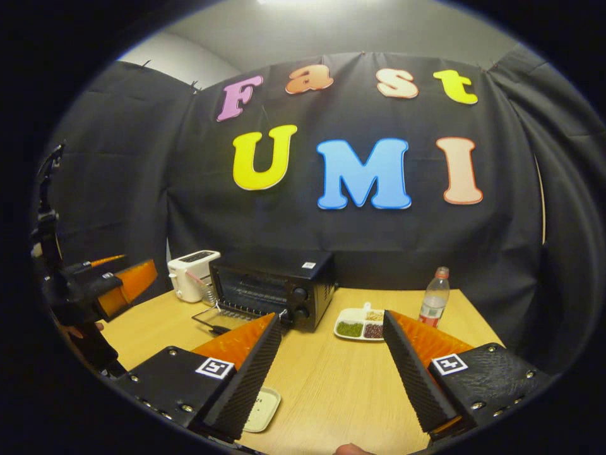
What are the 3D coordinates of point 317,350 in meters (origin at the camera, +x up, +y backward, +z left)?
(-0.332, -0.401, -0.025)

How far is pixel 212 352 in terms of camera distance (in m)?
0.083

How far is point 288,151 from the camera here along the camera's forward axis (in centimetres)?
74.6

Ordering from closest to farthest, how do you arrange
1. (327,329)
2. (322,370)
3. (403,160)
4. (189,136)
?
(322,370) < (327,329) < (403,160) < (189,136)

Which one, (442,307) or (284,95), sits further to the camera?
(284,95)

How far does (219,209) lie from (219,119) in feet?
1.811

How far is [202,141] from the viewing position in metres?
0.906

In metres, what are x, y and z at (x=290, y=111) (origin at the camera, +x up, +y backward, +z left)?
(0.559, -0.733, 0.073)

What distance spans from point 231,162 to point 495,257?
1206mm

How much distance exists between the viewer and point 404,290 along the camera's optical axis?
64.3cm

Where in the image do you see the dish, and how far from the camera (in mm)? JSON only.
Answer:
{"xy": [359, 328], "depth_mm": 455}

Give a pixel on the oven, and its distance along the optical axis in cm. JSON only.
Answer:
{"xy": [273, 287], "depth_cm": 63.3}

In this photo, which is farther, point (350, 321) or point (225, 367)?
point (350, 321)

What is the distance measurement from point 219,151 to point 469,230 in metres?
1.137

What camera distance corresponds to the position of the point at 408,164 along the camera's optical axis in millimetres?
601

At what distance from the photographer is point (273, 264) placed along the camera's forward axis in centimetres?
55.1

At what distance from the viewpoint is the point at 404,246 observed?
2.070 feet

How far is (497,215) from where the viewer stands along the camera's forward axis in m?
0.489

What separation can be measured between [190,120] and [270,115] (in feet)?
2.155
